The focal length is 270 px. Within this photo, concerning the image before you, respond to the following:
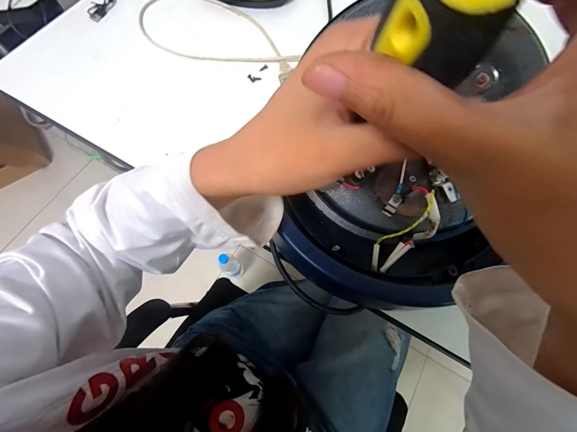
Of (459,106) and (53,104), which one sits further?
(53,104)

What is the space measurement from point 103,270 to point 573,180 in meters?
0.292

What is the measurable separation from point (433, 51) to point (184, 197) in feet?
0.496

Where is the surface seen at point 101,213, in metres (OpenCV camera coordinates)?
(-0.155, -0.002, 0.226)

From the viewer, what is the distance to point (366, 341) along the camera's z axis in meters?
0.424

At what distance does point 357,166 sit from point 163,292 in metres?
0.812

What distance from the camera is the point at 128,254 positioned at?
24.0 cm

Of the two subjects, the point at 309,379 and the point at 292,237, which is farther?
the point at 309,379

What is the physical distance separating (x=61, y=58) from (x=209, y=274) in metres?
0.604

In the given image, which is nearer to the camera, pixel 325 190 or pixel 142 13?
pixel 325 190

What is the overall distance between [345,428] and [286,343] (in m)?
0.141

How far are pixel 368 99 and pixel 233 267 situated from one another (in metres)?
0.941

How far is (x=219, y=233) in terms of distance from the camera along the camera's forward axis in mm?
201

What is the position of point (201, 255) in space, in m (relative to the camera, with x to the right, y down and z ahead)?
(-0.264, 0.121, 0.827)

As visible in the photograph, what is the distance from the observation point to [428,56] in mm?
68

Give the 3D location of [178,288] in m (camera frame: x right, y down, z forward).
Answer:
(-0.323, 0.212, 0.803)

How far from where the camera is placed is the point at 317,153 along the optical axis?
11.1 centimetres

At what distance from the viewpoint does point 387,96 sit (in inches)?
2.91

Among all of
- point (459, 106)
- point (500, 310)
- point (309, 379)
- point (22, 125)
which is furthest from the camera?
point (22, 125)

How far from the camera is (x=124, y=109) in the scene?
16.23 inches

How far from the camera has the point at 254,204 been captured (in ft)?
0.892

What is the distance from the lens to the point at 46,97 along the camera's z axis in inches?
15.79

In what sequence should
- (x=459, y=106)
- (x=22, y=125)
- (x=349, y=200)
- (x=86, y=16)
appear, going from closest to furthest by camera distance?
(x=459, y=106)
(x=349, y=200)
(x=86, y=16)
(x=22, y=125)
